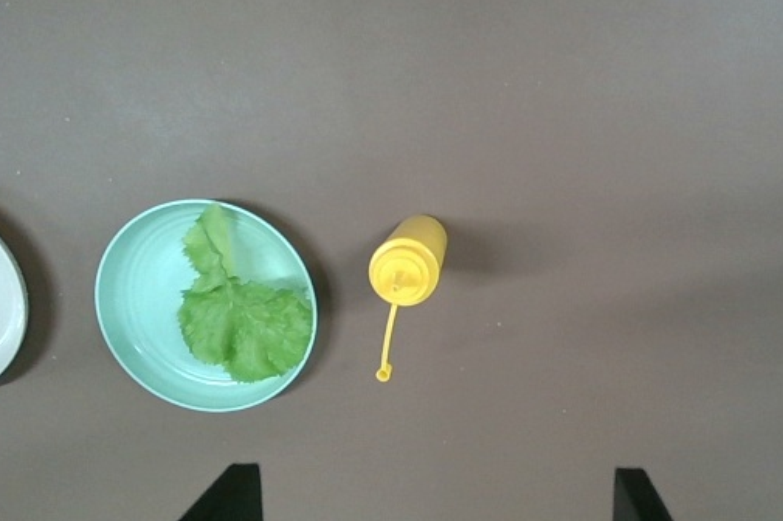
[request] How much farther forward along the approach axis is the yellow squeeze bottle at (405, 267) than the fingertips? Measure in centimetres.
[reply] 24.3 cm
[request] How much farther forward along the approach axis is the lettuce leaf at (250, 329) than the fingertips? Measure in centimetres.
[reply] 38.4 cm
[request] Alignment to the yellow squeeze bottle at (405, 267), two components please: lateral and vertical. Measure in centimetres.
[reply] left: 3.9 cm, up: 2.9 cm
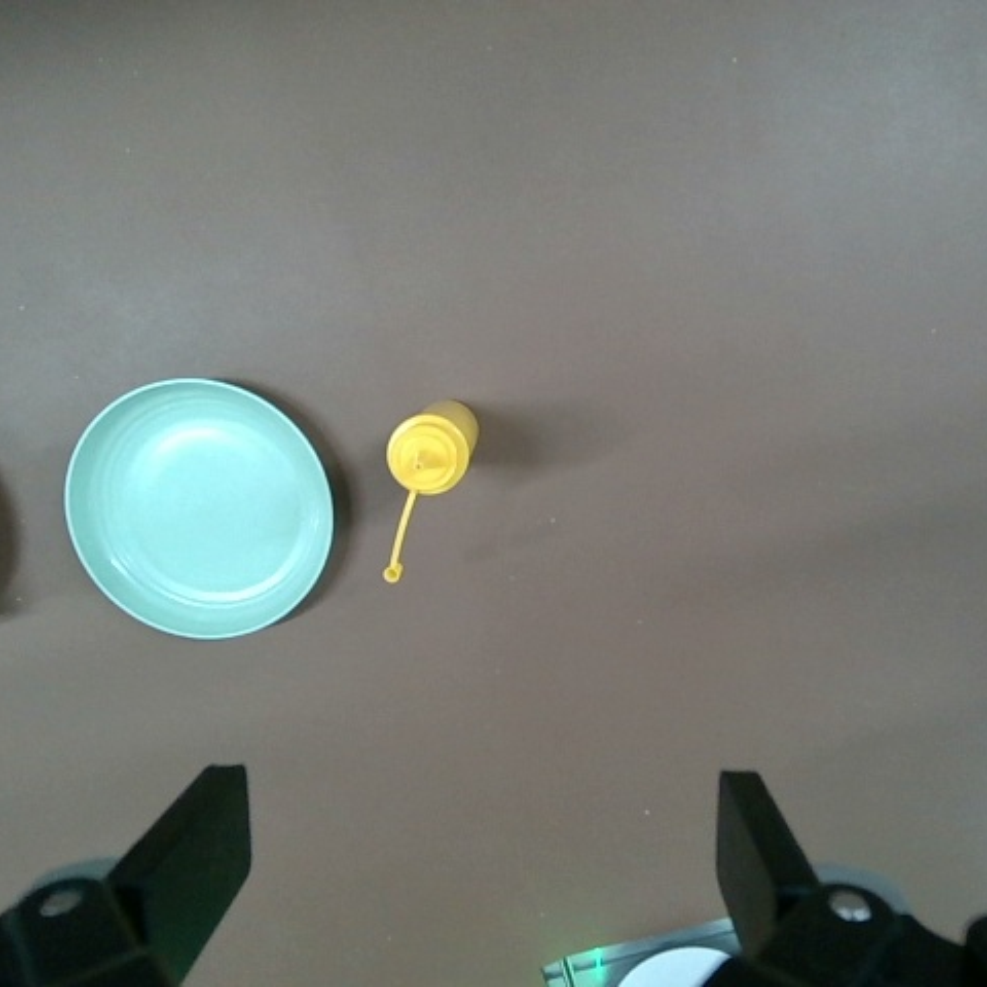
[request] How much farther forward along the approach axis is the yellow squeeze bottle at (430, 447) than the fingertips? Measure in centimetres.
[reply] 30.3 cm
[request] Alignment to the yellow squeeze bottle at (430, 447), two components please: lateral and vertical. Measure in centimetres.
[reply] left: 5.1 cm, up: 5.4 cm
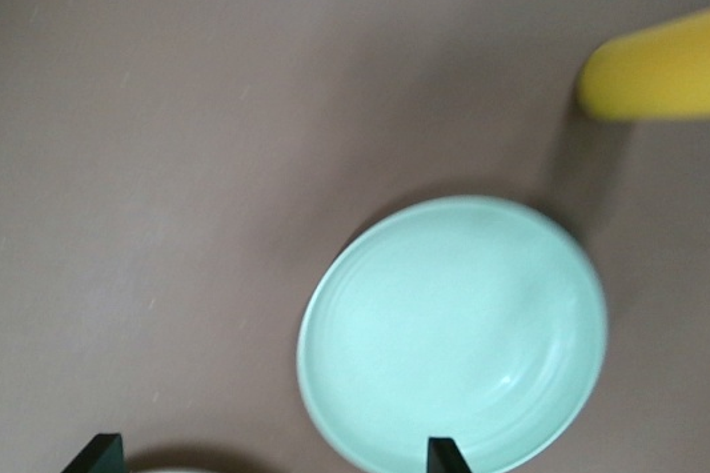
[request] How much farther forward along the approach axis is the mint-green plate at (454, 324) than the fingertips? Measure in centimetres.
[reply] 18.3 cm
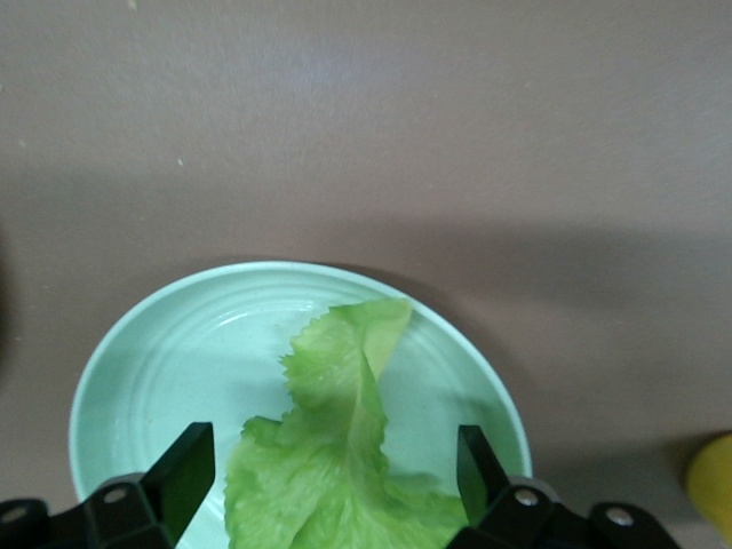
[request] How much farther forward along the approach axis is the mint-green plate at (195, 355) than the fingertips? Measure in centimetres.
[reply] 3.7 cm
